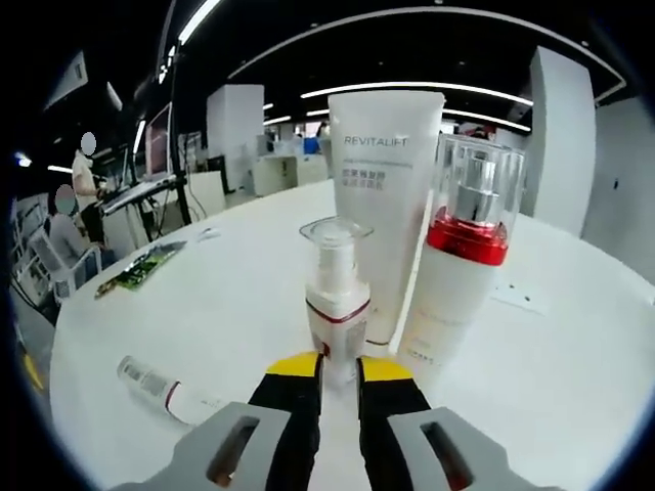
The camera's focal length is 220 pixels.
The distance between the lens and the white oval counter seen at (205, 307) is 217 mm.
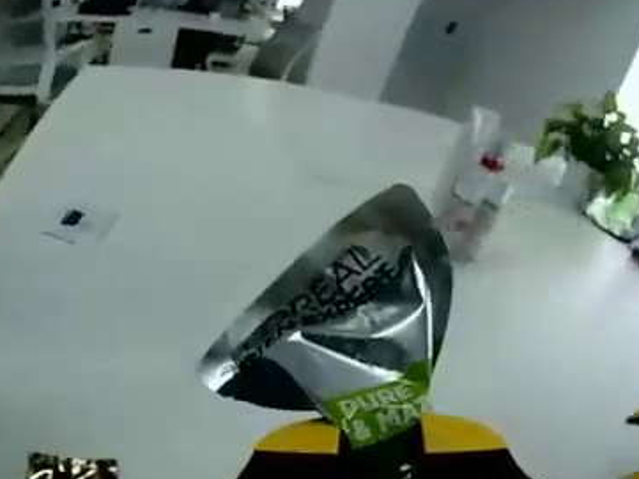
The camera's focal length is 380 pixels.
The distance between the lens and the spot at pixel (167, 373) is 229 mm.
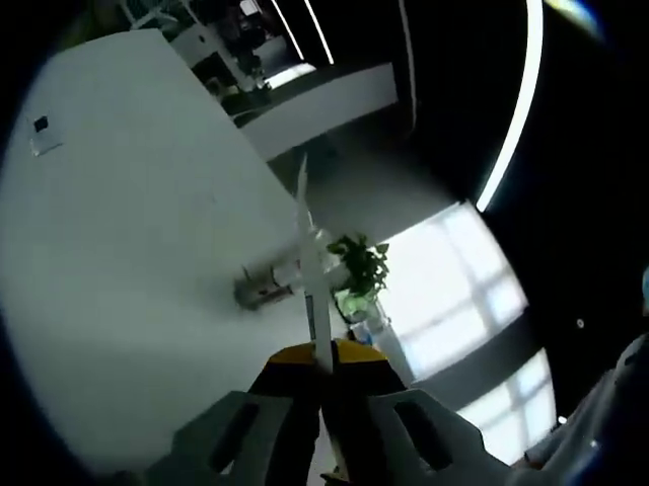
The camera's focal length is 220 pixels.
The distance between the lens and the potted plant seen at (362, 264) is 1104 mm.
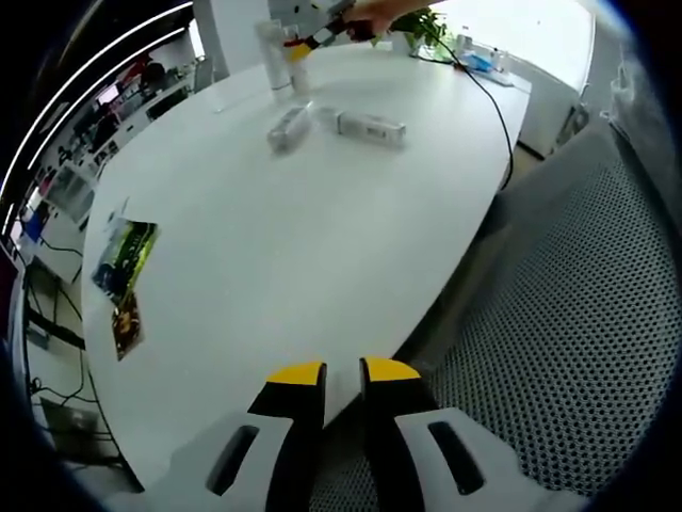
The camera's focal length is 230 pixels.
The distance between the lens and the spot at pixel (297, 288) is 163 mm.
